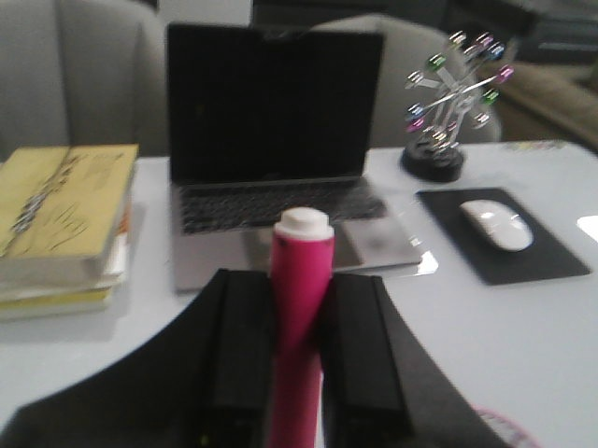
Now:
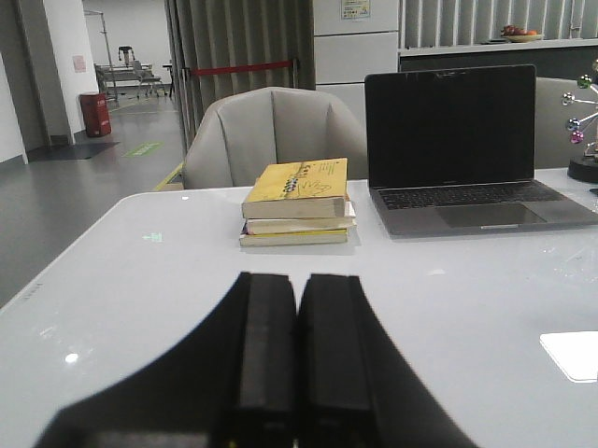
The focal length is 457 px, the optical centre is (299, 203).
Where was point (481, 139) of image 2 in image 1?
[310, 128]
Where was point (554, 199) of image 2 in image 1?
[377, 216]
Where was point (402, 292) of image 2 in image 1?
hidden
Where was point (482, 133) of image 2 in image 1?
[312, 120]
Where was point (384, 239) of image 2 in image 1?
[165, 298]
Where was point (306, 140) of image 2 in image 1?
[106, 74]
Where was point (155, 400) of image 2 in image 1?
on the gripper
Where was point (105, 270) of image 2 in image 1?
out of view
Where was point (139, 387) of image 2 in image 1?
on the gripper
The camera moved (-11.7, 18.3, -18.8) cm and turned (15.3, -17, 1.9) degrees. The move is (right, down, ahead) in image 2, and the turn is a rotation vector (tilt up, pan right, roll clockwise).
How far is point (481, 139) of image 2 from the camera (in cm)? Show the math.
Match in image 1: (310, 128)
Lens distortion: small
Without the rotation = (310, 128) rotated by (-15.3, 17, -1.9) degrees = (450, 248)
Parallax in y = 248 - 139 = 109 px
Pixels from centre = 248 - 203 = 45 px
Depth = (focal length × move down - pixels from centre × move ahead) / parallax = (457 × 18.3 - 45 × (-18.8)) / 109 = (8363.1 - (-846)) / 109 = 9209.1 / 109 = 84.5 cm
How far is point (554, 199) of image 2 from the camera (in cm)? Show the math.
Match in image 1: (377, 216)
Lens distortion: small
Without the rotation = (377, 216) rotated by (-15.3, 17, -1.9) degrees = (540, 346)
Parallax in y = 346 - 199 = 147 px
Pixels from centre = 346 - 203 = 143 px
Depth = (focal length × move down - pixels from centre × move ahead) / parallax = (457 × 18.3 - 143 × (-18.8)) / 147 = (8363.1 - (-2688.4)) / 147 = 11051.5 / 147 = 75.2 cm
